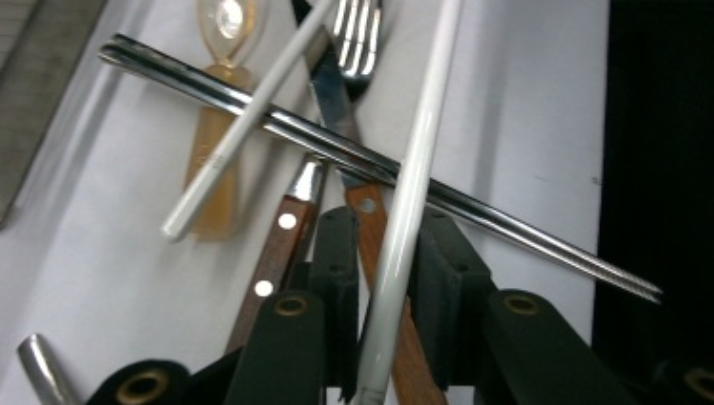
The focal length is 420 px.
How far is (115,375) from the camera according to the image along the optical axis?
5.7 cm

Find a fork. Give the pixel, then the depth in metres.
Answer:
(354, 29), 0.193 metres

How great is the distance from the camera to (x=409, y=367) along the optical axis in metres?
0.138

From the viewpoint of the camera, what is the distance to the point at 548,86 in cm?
17.6

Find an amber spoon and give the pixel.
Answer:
(214, 136)

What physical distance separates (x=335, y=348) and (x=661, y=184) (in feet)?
0.666

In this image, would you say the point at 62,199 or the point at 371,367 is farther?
the point at 62,199

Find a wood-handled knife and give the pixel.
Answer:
(377,239)

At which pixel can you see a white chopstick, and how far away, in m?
(417,161), 0.094 m

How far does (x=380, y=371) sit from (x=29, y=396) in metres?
0.158

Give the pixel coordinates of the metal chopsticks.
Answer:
(344, 148)

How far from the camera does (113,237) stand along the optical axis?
0.174 m

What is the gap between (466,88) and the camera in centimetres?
18.0

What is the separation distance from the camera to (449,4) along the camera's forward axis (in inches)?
3.82

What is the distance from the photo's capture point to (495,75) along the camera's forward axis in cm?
18.1

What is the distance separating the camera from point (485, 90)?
0.587 ft

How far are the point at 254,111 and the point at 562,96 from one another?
126 millimetres

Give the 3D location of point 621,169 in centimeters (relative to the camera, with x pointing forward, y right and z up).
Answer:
(21.0, 13.3, 1.7)

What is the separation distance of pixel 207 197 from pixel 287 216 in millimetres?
30

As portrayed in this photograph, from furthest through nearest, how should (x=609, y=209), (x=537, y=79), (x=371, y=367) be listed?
(x=609, y=209), (x=537, y=79), (x=371, y=367)

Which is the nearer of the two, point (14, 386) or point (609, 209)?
point (14, 386)

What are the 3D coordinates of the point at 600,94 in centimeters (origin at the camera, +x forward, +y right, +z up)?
(17.3, 10.0, 4.4)
